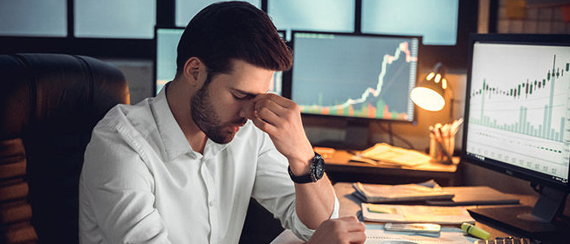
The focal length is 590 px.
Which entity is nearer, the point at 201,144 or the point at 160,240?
the point at 160,240

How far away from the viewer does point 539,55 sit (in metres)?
1.45

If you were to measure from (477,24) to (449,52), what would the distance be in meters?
0.17

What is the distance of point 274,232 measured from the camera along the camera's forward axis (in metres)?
2.45

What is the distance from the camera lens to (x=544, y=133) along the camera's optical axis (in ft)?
4.67

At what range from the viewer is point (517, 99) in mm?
1533

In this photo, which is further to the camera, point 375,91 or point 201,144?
point 375,91

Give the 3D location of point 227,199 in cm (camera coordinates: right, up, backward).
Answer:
(-14, -19, -146)

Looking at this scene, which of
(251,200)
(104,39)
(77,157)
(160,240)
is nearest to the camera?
(160,240)

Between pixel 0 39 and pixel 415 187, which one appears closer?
pixel 415 187

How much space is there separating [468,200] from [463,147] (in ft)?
0.56

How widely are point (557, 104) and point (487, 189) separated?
0.53 m

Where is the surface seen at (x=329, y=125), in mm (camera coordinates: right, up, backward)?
(212, -19, -2786)

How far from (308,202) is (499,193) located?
2.42 ft

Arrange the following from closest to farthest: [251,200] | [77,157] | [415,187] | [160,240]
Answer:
[160,240] < [77,157] < [415,187] < [251,200]

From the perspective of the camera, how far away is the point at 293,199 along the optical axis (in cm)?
146

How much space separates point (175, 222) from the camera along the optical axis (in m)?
1.33

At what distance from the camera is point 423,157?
2.37 m

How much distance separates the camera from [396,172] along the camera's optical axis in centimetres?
223

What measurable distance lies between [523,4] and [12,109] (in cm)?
208

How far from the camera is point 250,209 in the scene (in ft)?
7.71

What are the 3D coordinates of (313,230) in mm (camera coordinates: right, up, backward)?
(67, -252, -1357)

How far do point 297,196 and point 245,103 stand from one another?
0.25m
